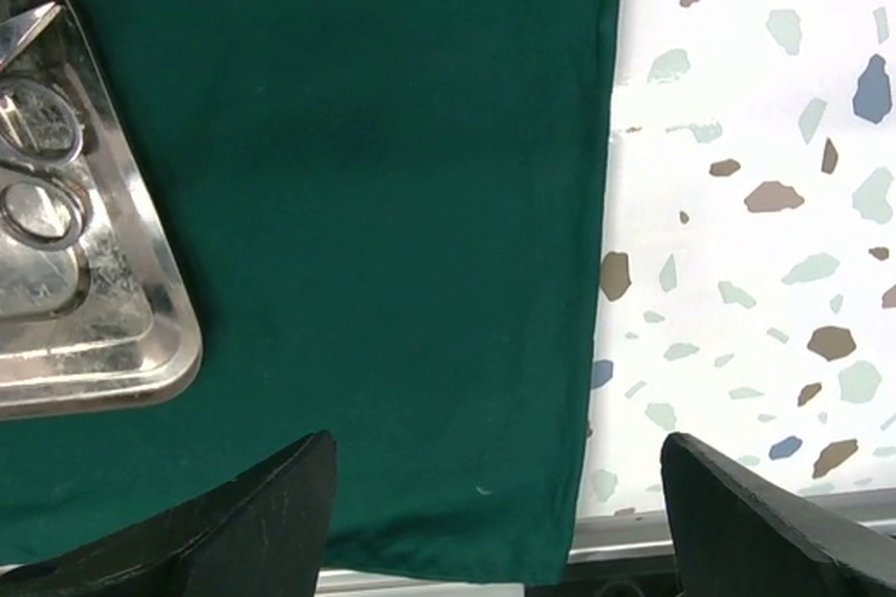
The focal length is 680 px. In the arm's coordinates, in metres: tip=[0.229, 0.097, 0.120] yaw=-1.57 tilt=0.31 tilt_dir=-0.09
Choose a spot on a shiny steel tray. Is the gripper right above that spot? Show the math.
Shiny steel tray: at (66, 314)
Where the gripper would land: (491, 251)
Gap right in the image ≈ -0.159 m
Gap up in the image ≈ -0.023 m
Image right, in the arm's axes = (cos(yaw), sin(yaw)) = (cos(-1.57), sin(-1.57)) = (0.001, -1.000)
Image up, in the arm's axes = (-sin(yaw), cos(yaw)) = (1.000, 0.001)
Move = gap right × image right + gap up × image up = -0.159 × (0.001, -1.000) + (-0.023) × (1.000, 0.001) = (-0.023, 0.159) m
Target = tip + move = (0.229, 0.097) + (-0.023, 0.159) = (0.206, 0.256) m
Distance to move = √((-0.023)² + 0.159²) = 0.161 m
Lined up (within 0.02 m)? 0.161 ≥ 0.02, so no
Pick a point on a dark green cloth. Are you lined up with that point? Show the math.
Dark green cloth: at (370, 125)
Where the gripper would land: (491, 251)
Gap right in the image ≈ -0.038 m
Gap up in the image ≈ 0.045 m
Image right, in the arm's axes = (cos(yaw), sin(yaw)) = (cos(-1.57), sin(-1.57)) = (0.001, -1.000)
Image up, in the arm's axes = (-sin(yaw), cos(yaw)) = (1.000, 0.001)
Move = gap right × image right + gap up × image up = -0.038 × (0.001, -1.000) + 0.045 × (1.000, 0.001) = (0.045, 0.038) m
Target = tip + move = (0.229, 0.097) + (0.045, 0.038) = (0.274, 0.135) m
Distance to move = √(0.045² + 0.038²) = 0.059 m
Lined up (within 0.02 m)? 0.059 ≥ 0.02, so no
